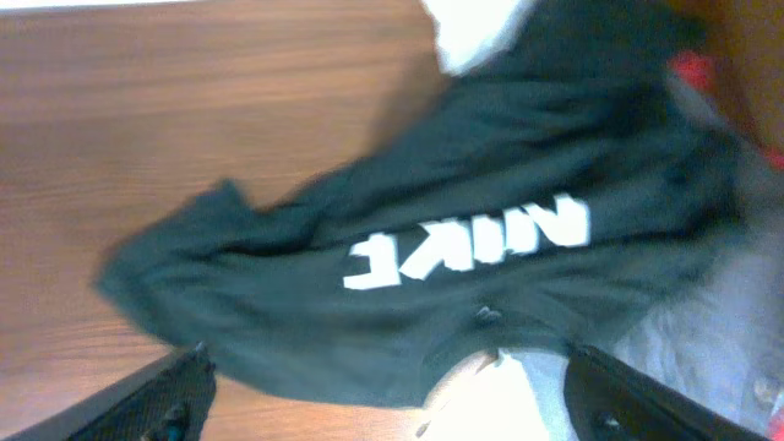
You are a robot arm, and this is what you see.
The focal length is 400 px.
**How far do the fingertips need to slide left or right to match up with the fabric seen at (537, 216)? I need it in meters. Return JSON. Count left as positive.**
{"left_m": -0.152}

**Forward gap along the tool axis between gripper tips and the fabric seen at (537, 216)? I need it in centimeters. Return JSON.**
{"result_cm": 30.6}

